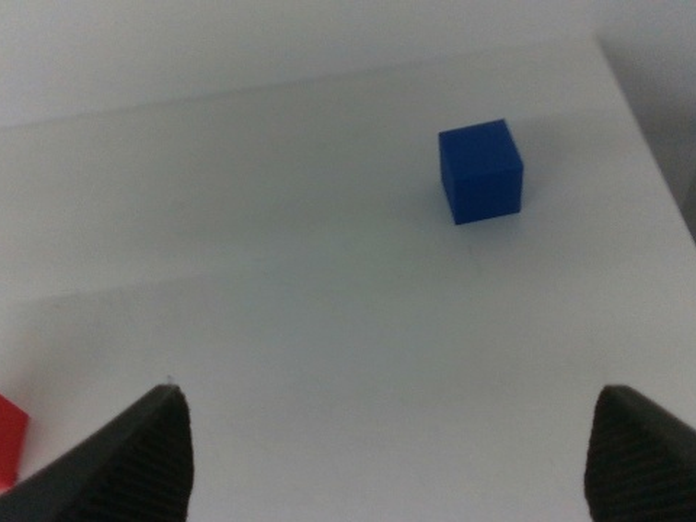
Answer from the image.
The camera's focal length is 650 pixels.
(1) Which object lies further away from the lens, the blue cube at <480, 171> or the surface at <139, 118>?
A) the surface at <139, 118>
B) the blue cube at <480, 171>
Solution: A
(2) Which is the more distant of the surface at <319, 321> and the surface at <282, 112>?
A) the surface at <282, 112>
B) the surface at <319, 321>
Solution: A
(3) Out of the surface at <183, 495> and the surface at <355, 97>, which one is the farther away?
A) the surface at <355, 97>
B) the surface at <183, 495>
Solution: A
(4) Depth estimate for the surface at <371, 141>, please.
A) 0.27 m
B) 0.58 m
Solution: B
